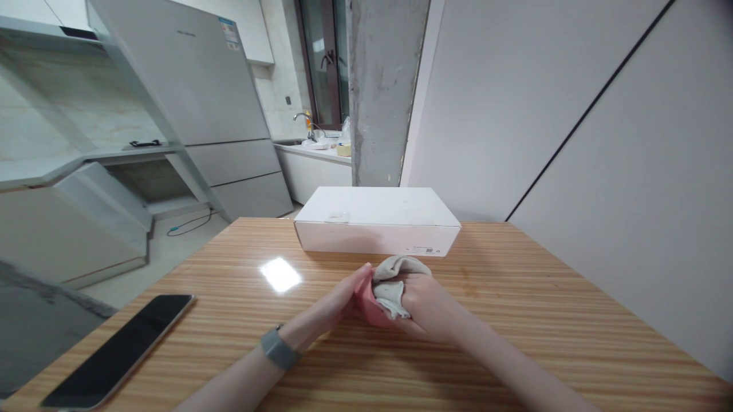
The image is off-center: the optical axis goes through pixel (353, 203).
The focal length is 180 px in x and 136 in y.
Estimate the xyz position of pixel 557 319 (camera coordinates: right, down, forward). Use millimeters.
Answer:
(340, 257, 298)

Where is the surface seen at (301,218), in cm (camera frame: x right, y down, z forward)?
(-11.6, 4.3, 39.2)

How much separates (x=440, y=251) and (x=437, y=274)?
6.6 cm

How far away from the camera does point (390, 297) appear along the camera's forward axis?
227mm

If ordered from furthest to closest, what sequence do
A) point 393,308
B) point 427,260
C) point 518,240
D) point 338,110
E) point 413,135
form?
point 338,110
point 413,135
point 518,240
point 427,260
point 393,308

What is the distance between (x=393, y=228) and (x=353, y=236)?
0.288ft

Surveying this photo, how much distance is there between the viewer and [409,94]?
1.670ft

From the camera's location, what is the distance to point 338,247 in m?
0.424

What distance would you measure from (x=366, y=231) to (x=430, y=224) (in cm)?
13.1

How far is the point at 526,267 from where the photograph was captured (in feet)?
1.292

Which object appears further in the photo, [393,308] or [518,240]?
[518,240]

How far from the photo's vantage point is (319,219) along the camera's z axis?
1.272 ft

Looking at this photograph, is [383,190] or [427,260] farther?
[383,190]

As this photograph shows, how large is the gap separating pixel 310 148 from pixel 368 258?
1124mm

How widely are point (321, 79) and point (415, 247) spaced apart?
2132 millimetres

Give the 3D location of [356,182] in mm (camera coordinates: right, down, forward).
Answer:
(12, -140, 889)

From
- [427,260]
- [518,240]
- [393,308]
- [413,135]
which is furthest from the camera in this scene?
[413,135]

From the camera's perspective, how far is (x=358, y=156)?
2.584 ft

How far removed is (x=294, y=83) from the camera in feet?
5.756

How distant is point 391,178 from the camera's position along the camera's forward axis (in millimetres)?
723

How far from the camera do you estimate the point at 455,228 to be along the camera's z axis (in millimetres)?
364

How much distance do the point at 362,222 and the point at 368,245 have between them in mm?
90
